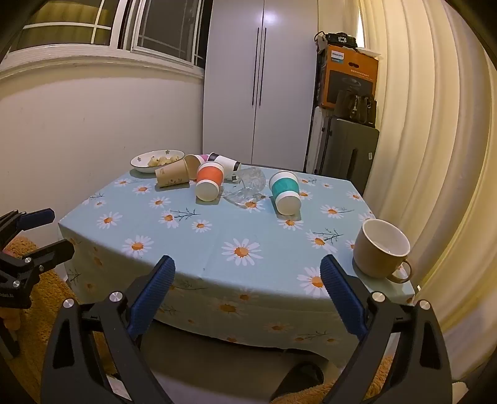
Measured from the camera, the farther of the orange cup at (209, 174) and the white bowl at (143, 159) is the white bowl.
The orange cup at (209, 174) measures 61 mm across.
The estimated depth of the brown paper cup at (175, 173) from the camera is 480 mm.
